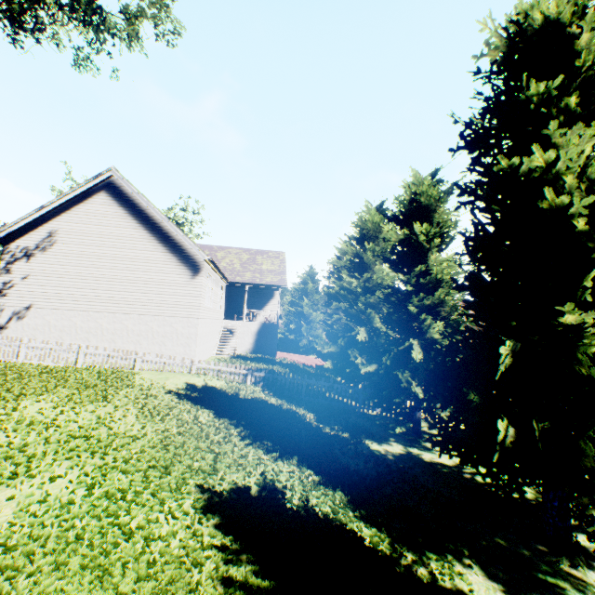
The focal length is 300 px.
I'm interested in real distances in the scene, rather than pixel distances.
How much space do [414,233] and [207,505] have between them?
1085cm

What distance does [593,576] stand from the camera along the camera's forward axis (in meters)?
5.18

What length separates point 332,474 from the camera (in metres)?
7.45

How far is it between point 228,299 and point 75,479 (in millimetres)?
24190

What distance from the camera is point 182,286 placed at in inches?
648

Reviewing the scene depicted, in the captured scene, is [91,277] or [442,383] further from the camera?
[91,277]

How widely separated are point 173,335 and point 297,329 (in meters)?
26.0

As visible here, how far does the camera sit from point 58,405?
811cm

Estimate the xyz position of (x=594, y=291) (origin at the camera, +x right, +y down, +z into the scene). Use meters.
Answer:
(5.37, -0.11, 5.38)

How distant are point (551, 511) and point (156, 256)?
17846 millimetres

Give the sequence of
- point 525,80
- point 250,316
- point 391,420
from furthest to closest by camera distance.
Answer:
point 250,316 > point 391,420 > point 525,80

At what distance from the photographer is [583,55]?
548 centimetres

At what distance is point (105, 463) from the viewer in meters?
5.67

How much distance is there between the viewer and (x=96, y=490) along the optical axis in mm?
4949

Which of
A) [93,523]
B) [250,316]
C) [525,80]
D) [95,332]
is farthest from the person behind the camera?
[250,316]

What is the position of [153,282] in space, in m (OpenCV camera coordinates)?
(-7.87, -0.84, 16.30)

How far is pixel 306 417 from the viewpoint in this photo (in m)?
11.5

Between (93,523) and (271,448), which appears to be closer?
(93,523)

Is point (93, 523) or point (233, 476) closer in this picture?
point (93, 523)

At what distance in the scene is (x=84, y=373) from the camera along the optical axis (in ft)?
41.2

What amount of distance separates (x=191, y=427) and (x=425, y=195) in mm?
10945

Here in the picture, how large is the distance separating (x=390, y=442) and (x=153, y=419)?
795 centimetres

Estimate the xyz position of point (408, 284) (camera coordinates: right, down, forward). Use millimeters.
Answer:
(4297, -521, 11508)
